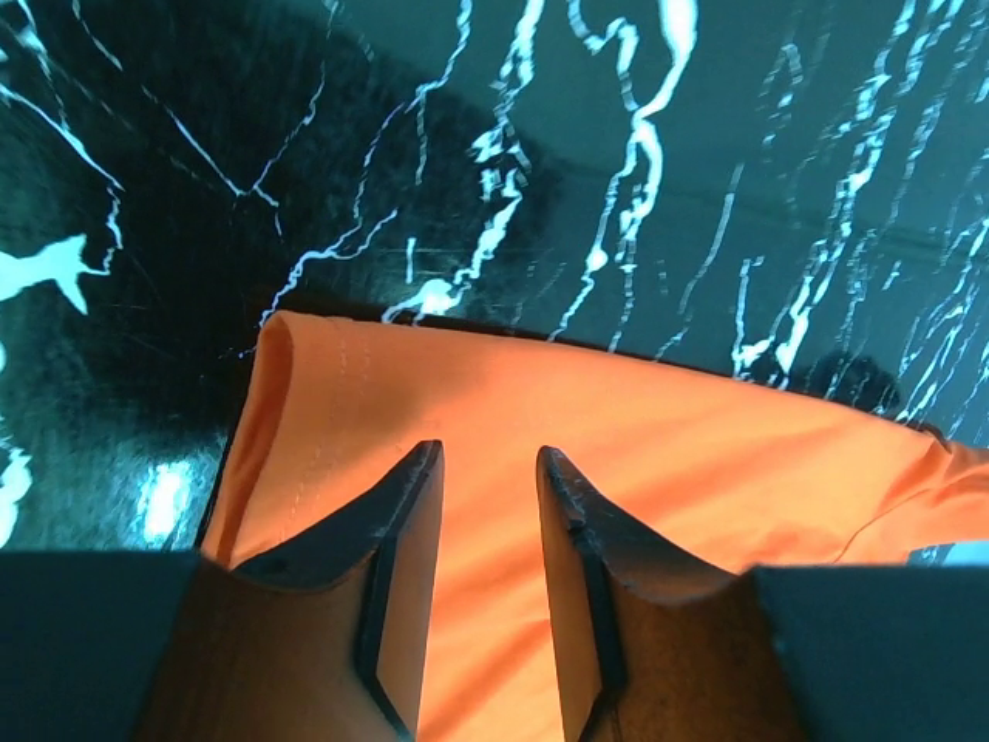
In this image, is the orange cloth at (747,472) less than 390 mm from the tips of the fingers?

yes

